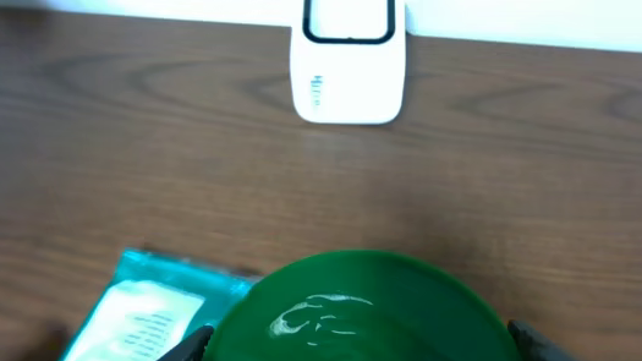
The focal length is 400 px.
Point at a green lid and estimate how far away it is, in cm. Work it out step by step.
Position in the image: (361, 350)
Edge pixels: (208, 344), (512, 344)
Apparent span = 512 − 208 = 304 px
Real span ≈ 6.1 cm
Distance = focal length × real span / apparent span = 400 × 6.1 / 304 = 8.0 cm
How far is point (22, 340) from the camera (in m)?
0.238
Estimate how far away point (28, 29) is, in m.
0.418
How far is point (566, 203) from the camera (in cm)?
30.1
